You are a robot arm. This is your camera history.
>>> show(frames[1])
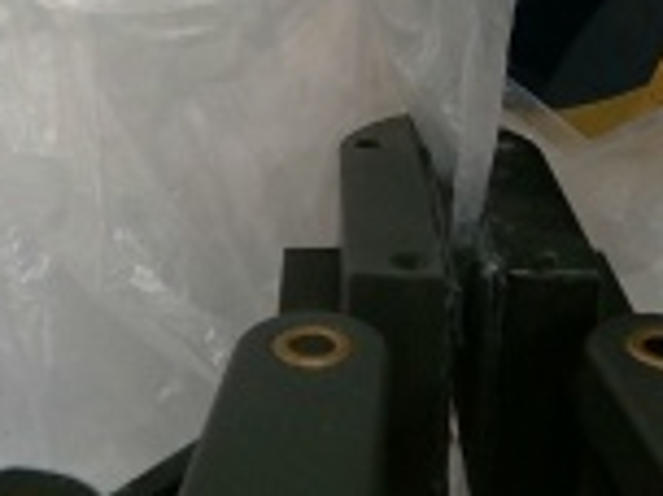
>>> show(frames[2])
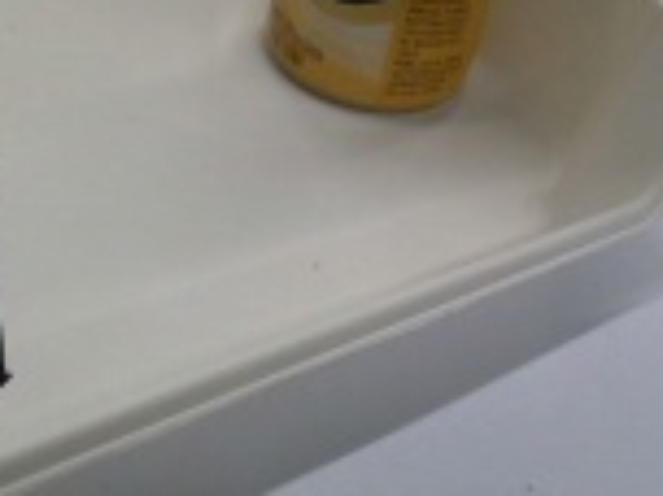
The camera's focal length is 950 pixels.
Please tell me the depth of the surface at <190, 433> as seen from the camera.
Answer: 7.0 inches.
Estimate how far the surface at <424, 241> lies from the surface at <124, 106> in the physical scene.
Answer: 3.3 inches.
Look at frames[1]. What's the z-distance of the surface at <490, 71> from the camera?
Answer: 3.8 inches.
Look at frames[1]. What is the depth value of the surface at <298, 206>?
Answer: 4.5 inches.
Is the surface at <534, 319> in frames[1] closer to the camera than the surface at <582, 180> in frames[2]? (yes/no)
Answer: Yes.
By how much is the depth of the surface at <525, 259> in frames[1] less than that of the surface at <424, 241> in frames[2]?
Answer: 5.7 inches.
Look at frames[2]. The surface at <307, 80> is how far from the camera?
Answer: 10.1 inches.
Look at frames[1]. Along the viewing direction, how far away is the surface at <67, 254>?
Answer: 4.5 inches.
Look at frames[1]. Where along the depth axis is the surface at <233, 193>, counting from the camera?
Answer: 4.6 inches.
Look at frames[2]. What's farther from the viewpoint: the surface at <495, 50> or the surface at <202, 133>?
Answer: The surface at <495, 50>.
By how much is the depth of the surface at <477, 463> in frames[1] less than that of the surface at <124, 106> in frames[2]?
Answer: 6.2 inches.
